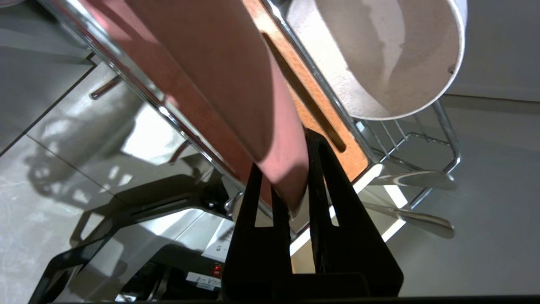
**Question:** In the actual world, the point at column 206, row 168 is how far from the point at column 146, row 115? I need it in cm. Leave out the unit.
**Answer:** 22.5

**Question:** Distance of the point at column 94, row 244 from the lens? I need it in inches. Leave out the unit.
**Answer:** 24.5

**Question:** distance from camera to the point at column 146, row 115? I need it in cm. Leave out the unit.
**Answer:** 76.5

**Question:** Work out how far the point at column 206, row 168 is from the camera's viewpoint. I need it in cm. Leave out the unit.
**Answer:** 83.0

